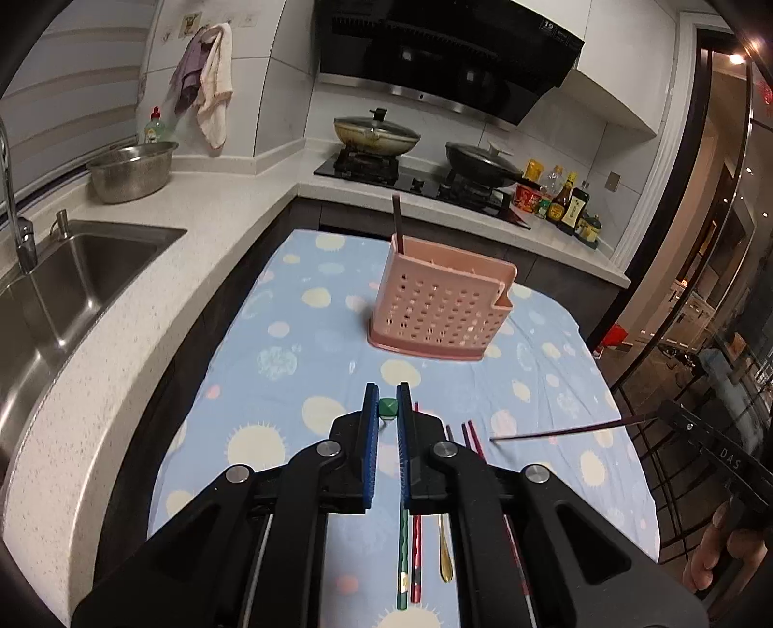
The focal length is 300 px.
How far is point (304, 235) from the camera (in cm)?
60.8
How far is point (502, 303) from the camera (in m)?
0.418
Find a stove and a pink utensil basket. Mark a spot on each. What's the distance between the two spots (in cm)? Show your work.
Stove: pixel (358, 166), depth ≈ 94.1 cm
Pink utensil basket: pixel (441, 302), depth ≈ 36.5 cm
Gap across the image ≈ 52.2 cm
Depth gap = 94.1 − 36.5 = 57.6 cm
Distance = √(gap across the image² + depth gap²) = √(52.2² + 57.6²) = 77.7 cm
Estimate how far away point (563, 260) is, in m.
0.889
